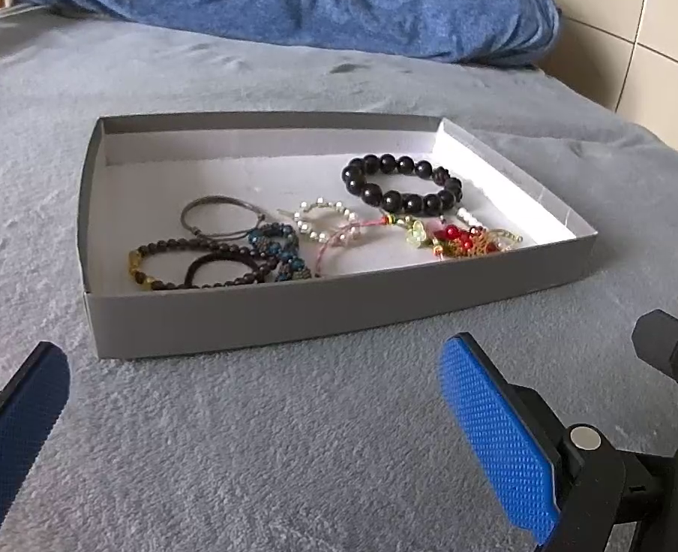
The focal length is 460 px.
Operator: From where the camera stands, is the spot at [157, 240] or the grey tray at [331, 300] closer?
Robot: The nearer one is the grey tray at [331, 300].
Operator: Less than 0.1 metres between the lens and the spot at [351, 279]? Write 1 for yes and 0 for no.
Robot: 0
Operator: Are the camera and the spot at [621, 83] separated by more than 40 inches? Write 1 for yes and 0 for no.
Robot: 1
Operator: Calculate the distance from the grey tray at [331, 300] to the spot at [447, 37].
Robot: Just about 924 millimetres.
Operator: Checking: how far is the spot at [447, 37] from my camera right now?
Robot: Looks like 908 millimetres.
